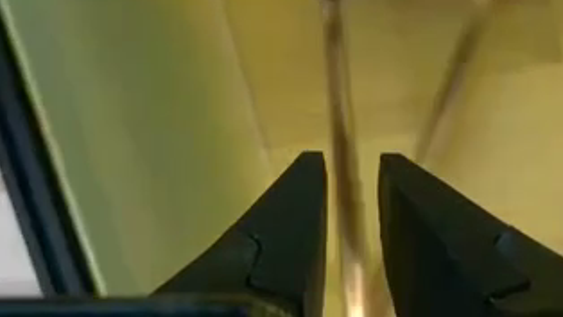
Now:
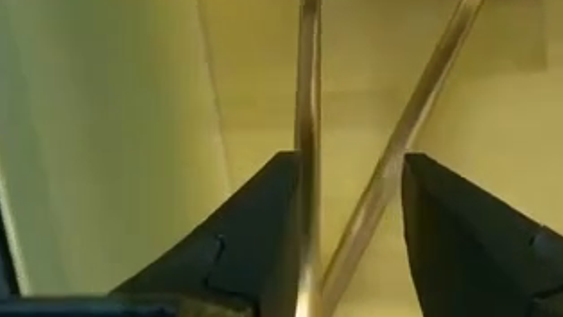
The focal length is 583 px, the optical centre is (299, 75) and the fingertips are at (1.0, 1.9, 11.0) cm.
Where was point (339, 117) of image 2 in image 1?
[372, 127]
